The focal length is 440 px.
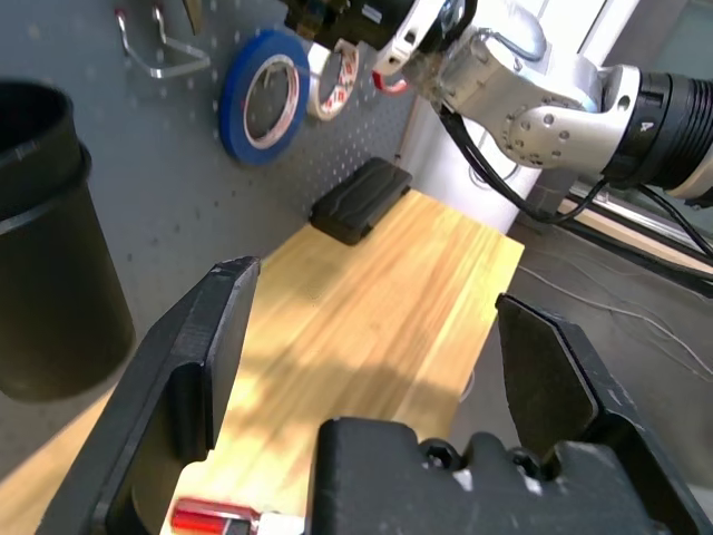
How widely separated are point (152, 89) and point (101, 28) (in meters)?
0.049

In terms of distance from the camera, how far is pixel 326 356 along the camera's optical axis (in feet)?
1.610

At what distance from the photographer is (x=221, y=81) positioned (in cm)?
33.8

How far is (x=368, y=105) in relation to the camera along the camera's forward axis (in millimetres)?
623

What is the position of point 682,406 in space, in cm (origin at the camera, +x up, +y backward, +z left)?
(-44.8, -141.8, -107.6)

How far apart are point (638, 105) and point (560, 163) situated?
5.0cm

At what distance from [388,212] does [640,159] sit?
45.1 centimetres

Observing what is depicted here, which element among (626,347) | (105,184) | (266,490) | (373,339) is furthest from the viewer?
(626,347)

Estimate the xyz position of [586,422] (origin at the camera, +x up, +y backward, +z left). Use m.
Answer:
(-0.029, -0.083, -0.044)

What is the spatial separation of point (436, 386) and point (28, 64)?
1.425 feet

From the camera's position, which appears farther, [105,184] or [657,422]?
[657,422]

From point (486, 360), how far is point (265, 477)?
1014mm

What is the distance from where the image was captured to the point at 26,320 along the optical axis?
16.4cm

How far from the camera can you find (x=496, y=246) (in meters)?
0.689

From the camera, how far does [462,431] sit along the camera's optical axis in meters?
1.100

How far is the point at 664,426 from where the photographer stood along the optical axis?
4.432 ft

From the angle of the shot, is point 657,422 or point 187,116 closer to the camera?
point 187,116

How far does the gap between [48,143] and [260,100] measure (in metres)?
0.265

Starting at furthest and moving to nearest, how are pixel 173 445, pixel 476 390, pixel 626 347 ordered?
1. pixel 626 347
2. pixel 476 390
3. pixel 173 445

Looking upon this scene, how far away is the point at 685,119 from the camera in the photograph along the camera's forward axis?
0.799 feet

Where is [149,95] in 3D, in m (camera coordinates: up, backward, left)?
(0.114, -0.289, 0.133)

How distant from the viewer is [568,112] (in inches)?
9.83

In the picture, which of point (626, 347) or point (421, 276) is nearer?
point (421, 276)
